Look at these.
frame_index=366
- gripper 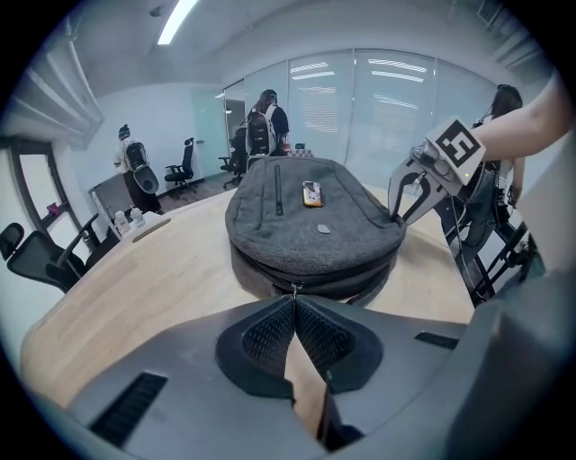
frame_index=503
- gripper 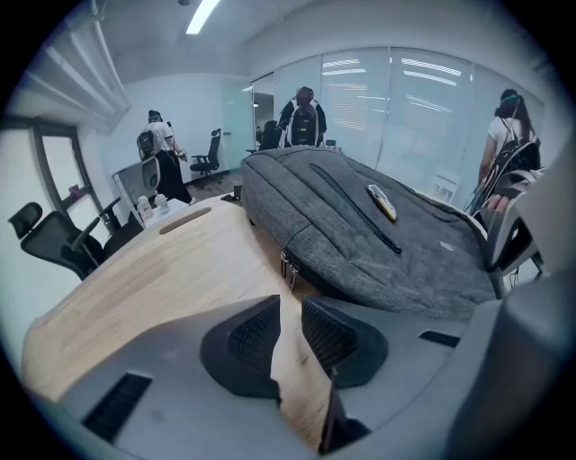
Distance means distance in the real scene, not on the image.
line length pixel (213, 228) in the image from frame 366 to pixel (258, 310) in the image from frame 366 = 250 millimeters
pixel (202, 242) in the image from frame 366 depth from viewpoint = 236 millimeters
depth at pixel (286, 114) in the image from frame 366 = 1934 millimeters
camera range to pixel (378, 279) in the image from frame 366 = 158 millimeters
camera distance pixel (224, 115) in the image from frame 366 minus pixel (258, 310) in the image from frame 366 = 2539 millimeters
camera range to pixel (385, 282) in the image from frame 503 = 98 millimeters
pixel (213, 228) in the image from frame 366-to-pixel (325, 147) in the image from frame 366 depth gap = 1674 millimeters
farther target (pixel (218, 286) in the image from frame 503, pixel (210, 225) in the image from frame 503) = pixel (210, 225) in the image from frame 503
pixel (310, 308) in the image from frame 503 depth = 88 millimeters
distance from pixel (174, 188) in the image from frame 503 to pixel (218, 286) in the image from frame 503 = 2396 millimeters
